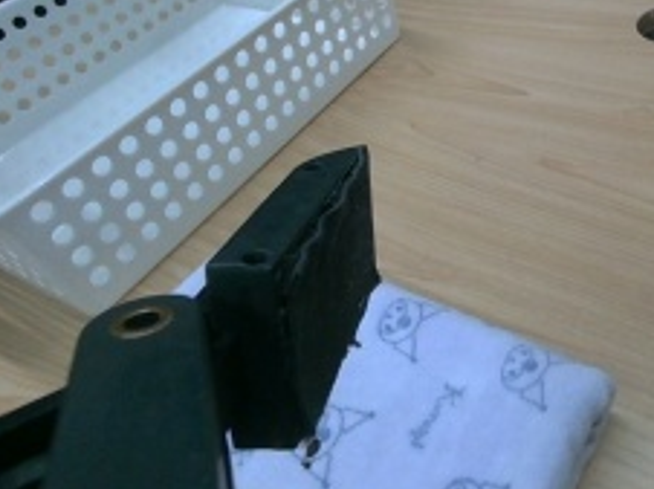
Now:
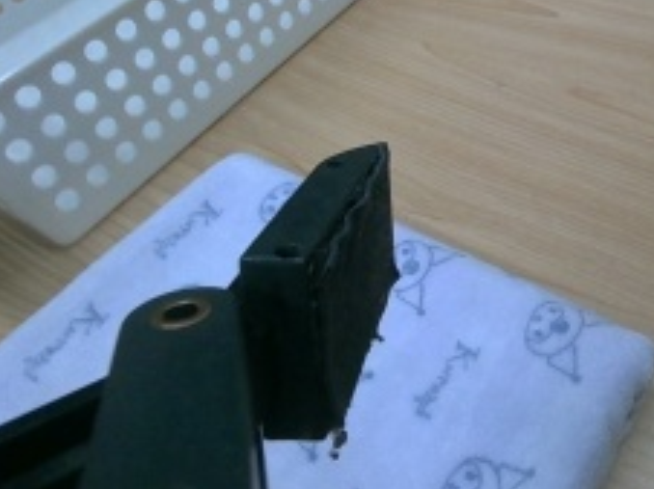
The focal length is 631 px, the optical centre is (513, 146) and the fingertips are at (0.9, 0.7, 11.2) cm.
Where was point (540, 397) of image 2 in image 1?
[514, 424]
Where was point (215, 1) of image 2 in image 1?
[228, 95]
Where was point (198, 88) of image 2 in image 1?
[212, 171]
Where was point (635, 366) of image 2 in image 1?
[592, 395]
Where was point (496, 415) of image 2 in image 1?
[478, 442]
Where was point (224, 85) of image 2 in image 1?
[234, 167]
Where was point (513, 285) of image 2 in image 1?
[491, 332]
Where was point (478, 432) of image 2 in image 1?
[464, 457]
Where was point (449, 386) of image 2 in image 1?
[439, 420]
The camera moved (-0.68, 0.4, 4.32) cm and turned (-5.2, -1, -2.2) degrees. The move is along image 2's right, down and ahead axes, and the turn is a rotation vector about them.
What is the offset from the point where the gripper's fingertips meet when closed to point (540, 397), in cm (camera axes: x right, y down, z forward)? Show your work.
Same point in image 1: (514, 424)
Lens distortion: small
With the camera's turn undone = (514, 424) rotated by (5.2, 1, 2.2) degrees = (516, 358)
Shift in y = 358 - 397 = -39 px
Pixels from centre = 358 - 146 = 212 px
Depth = (focal length * move down - pixels from centre * move ahead) / shift = (631 * 0.4 - 212 * 4.32) / (-39) = (252.4 - 915.84) / (-39) = -663.44 / (-39) = 17.0 cm
Right of the camera = (x - centre x) * depth / focal length = (540 - 513) * 17.0 / 631 = 0.7 cm
Down from the camera = (y - centre y) * depth / focal length = (397 - 146) * 17.0 / 631 = 6.8 cm
From the fingertips = (right, down, depth) - fingertips = (0.7, 6.8, 17.0) - (0.9, 0.7, 11.2) = (-0.2, 6.1, 5.8) cm
Between the fingers? no
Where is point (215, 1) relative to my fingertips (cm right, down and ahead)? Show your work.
Same point in image 1: (228, 95)
Lens distortion: small
With the camera's turn undone = (228, 95) rotated by (5.2, 1, 2.2) degrees = (241, 27)
Shift in x = 241 - 215 = 26 px
Pixels from centre = 241 - 513 = -272 px
Depth = (focal length * move right - pixels from centre * move ahead) / shift = (631 * (-0.68) - (-272) * 4.32) / 26 = (-429.08 - (-1175.04)) / 26 = 745.96 / 26 = 28.7 cm
Right of the camera ~ -13.7 cm
Down from the camera ~ -6.7 cm
From the fingertips = (right, down, depth) - fingertips = (-13.7, -6.7, 28.7) - (0.9, 0.7, 11.2) = (-14.6, -7.4, 17.5) cm
Between the fingers? no
